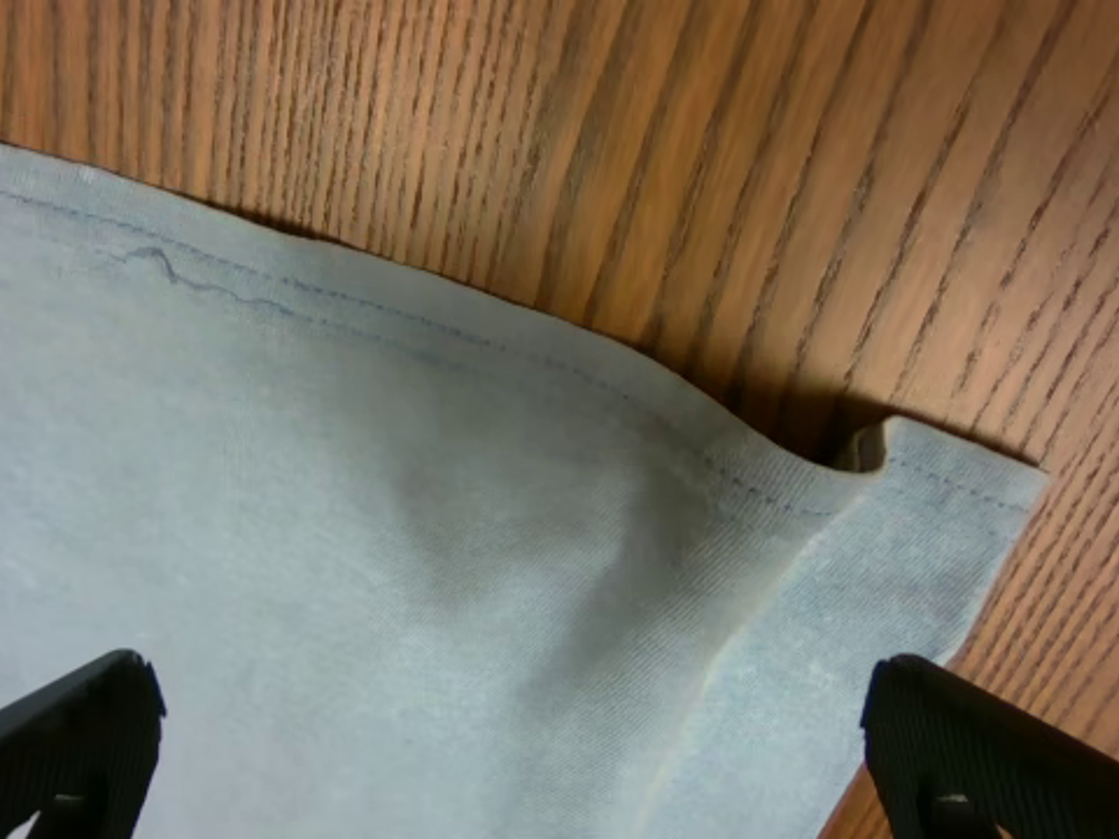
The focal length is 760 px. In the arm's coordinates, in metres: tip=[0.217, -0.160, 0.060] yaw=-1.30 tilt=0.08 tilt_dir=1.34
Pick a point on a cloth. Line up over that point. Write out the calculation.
Cloth: pixel (509, 607)
Going straight down, the gripper lands at: (536, 458)
Gap right in the image ≈ -0.005 m
Gap up in the image ≈ -0.038 m
Image right, in the arm's axes = (cos(yaw), sin(yaw)) = (cos(-1.30), sin(-1.30)) = (0.267, -0.964)
Image up, in the arm's axes = (-sin(yaw), cos(yaw)) = (0.964, 0.267)
Move = gap right * image right + gap up * image up = -0.005 * (0.267, -0.964) + (-0.038) * (0.964, 0.267) = (-0.038, -0.005) m
Goal = tip + move = (0.217, -0.160) + (-0.038, -0.005) = (0.179, -0.165) m
Length of the move = sqrt((-0.038)^2 + (-0.005)^2) = 0.038 m
Lined up to begin with (within 0.02 m)? 0.038 >= 0.02, so no
